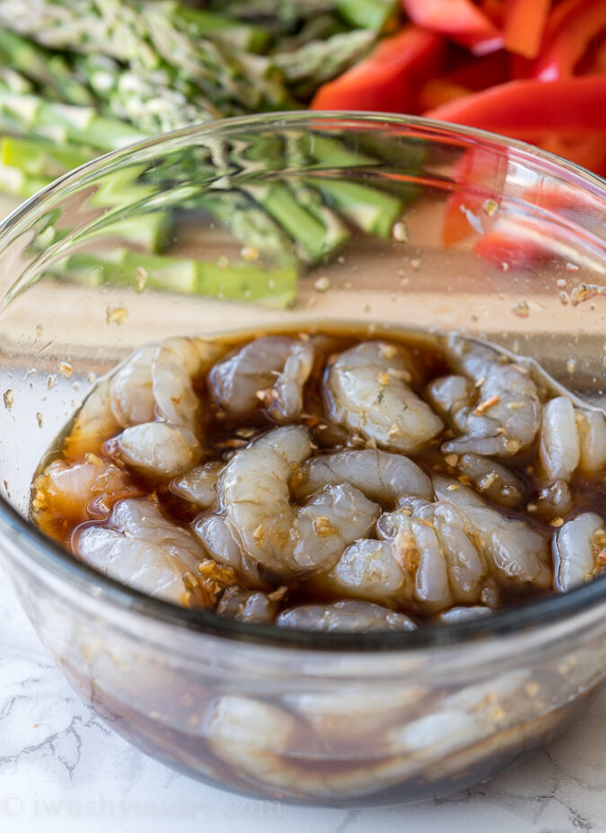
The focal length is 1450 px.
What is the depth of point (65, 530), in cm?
32.8
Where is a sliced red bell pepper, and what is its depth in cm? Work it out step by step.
Location: (386, 75)
Edge pixels: (311, 109), (443, 43)
Span in the image = √((443 - 311)² + (109 - 43)²) = 148 px
True span ≈ 5.2 cm
Depth = focal length × true span / span in the image = 1450 × 5.2 / 148 = 50.9 cm
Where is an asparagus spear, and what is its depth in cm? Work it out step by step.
Location: (183, 276)
Edge pixels: (54, 267), (294, 287)
Span in the image = √((294 - 54)² + (287 - 267)²) = 241 px
True span ≈ 6.8 cm
Depth = focal length × true span / span in the image = 1450 × 6.8 / 241 = 40.9 cm
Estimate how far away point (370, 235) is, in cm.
40.5
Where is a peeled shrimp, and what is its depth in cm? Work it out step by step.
Location: (283, 519)
Edge pixels: (229, 462), (340, 552)
Span in the image = √((340 - 229)² + (552 - 462)²) = 143 px
True span ≈ 3.2 cm
Depth = focal length × true span / span in the image = 1450 × 3.2 / 143 = 32.4 cm
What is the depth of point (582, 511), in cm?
33.5
